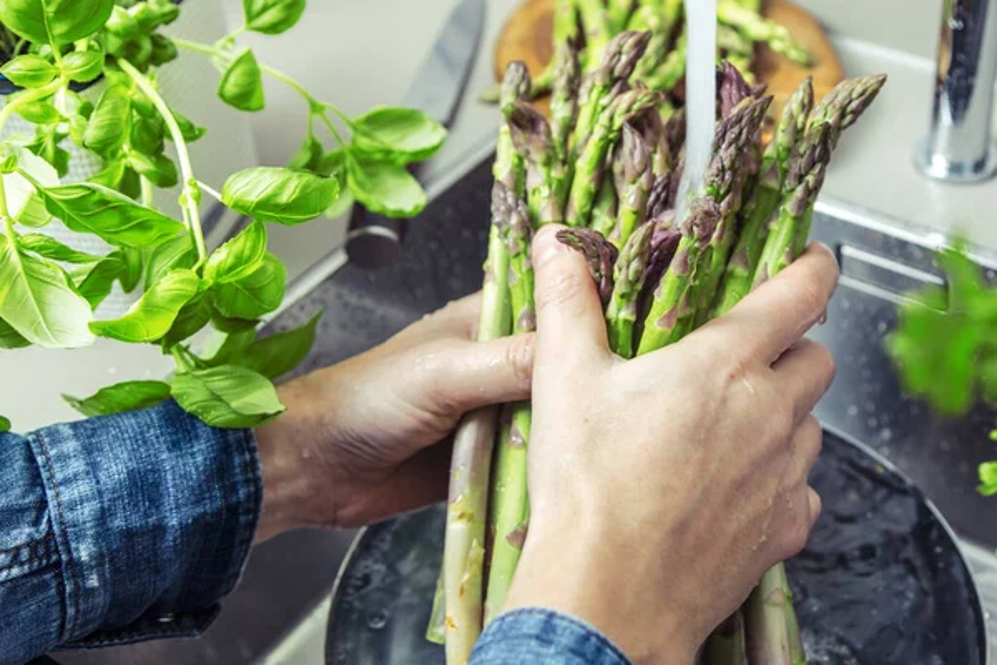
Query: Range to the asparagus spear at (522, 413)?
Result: 85.2 cm
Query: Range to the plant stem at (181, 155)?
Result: 77.5 cm
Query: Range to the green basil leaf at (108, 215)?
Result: 71.7 cm
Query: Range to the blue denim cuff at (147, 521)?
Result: 81.4 cm
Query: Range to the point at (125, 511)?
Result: 80.7 cm
